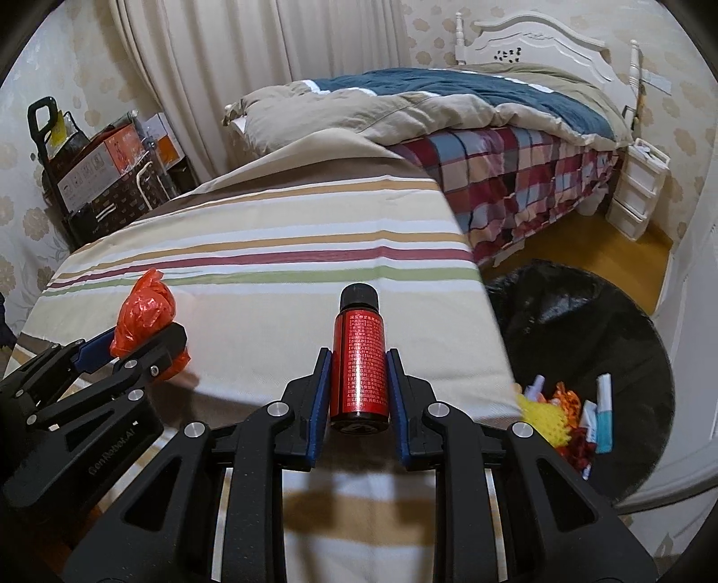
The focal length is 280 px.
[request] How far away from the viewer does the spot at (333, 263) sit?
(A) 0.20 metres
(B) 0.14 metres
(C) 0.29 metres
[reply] A
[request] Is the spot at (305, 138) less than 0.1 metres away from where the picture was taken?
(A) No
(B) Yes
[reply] A
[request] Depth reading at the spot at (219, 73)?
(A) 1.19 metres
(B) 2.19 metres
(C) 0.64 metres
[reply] A
